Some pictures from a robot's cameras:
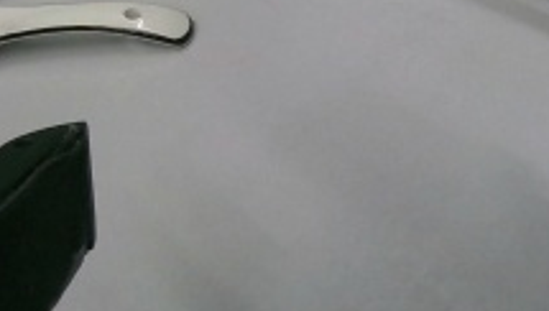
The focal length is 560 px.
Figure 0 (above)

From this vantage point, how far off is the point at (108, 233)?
15.5 cm.
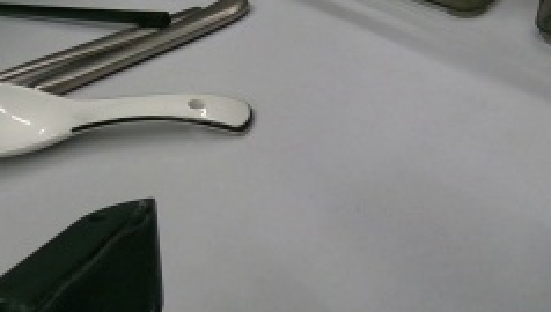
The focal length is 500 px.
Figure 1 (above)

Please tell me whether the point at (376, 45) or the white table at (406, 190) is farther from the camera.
The point at (376, 45).
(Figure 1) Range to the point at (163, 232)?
17.1 cm.
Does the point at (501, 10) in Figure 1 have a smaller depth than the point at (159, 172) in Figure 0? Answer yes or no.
No.
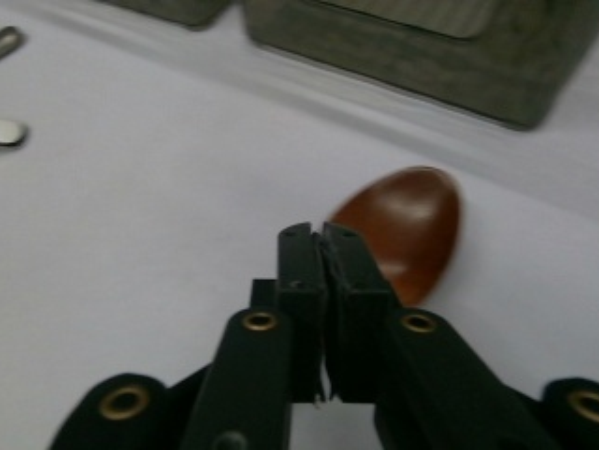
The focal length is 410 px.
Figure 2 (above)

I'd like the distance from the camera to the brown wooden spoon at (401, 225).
13.2 cm.
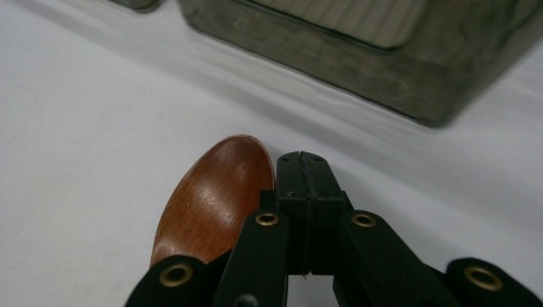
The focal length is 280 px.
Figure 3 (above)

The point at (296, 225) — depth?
7.5 cm.
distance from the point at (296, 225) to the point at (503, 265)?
8.2 cm.
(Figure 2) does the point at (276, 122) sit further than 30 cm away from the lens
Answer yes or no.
No.
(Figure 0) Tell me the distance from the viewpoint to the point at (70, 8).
19.6 cm.
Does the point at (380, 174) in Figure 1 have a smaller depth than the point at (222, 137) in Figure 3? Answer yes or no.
No.
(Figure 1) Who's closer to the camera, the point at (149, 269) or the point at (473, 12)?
The point at (149, 269).
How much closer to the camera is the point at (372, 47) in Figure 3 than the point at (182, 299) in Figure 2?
3.6 cm.
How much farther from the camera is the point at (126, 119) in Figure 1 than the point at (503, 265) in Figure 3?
10.2 cm.
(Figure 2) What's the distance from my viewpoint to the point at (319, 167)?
16.8 cm.
